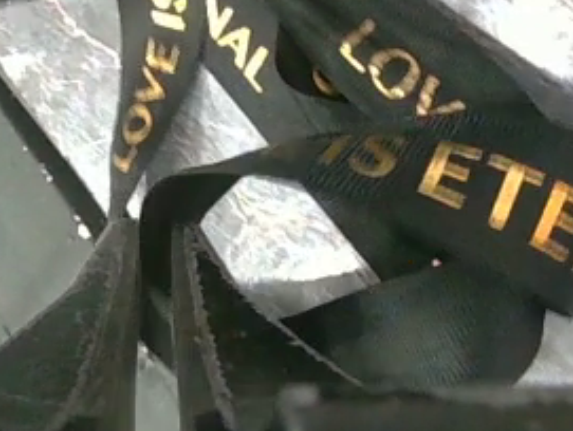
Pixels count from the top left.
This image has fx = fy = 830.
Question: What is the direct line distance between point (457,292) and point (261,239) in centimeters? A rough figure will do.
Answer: ~7 centimetres

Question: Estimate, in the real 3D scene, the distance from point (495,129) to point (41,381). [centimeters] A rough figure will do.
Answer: ~9 centimetres

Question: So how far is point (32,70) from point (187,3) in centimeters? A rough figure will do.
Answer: ~8 centimetres

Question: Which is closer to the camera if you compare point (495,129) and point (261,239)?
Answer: point (495,129)

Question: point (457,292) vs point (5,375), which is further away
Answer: point (457,292)

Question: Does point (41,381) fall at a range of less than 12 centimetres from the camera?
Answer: yes

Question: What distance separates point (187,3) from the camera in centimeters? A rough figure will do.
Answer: ~19 centimetres

